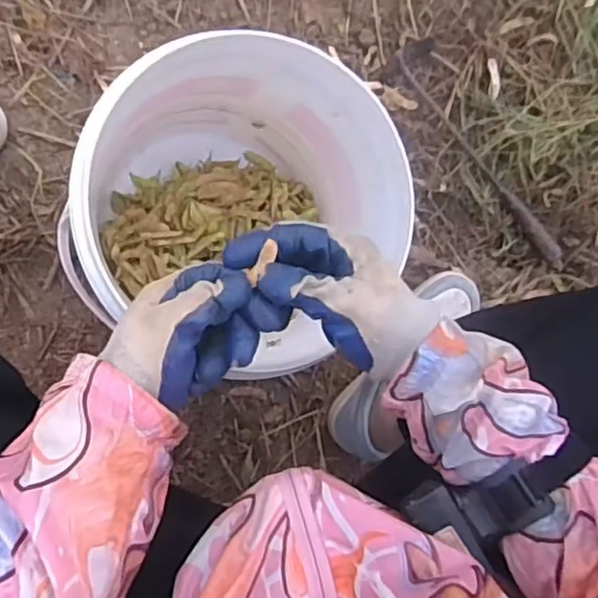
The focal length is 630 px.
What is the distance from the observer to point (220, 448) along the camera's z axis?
70.7cm

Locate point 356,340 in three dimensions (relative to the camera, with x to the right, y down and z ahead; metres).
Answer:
(0.037, 0.027, 0.405)

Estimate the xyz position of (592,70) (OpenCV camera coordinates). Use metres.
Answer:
(0.345, -0.269, 0.744)

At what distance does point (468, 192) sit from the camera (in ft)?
2.508

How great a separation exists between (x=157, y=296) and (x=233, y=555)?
0.554 ft

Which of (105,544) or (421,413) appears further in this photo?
(421,413)

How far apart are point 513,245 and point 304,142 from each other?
31.1cm

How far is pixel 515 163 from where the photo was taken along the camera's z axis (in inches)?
29.92

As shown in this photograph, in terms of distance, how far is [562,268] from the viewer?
0.784 metres

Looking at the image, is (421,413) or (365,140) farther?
(365,140)

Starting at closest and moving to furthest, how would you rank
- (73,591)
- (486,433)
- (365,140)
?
(73,591) → (486,433) → (365,140)

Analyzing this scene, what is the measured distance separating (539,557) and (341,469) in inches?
15.37

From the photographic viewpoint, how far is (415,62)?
76.6 centimetres

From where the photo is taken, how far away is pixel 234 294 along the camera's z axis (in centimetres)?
38.6

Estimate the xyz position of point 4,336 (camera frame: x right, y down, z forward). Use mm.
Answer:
(-317, 41, 681)

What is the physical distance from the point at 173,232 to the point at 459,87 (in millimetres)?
392

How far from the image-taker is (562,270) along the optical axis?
784mm

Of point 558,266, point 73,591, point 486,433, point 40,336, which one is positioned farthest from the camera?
point 558,266

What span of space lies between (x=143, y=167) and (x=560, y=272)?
1.691 feet

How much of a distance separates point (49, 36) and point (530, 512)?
2.202ft

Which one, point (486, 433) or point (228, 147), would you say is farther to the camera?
point (228, 147)

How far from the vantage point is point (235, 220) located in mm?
646

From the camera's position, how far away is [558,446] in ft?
1.253
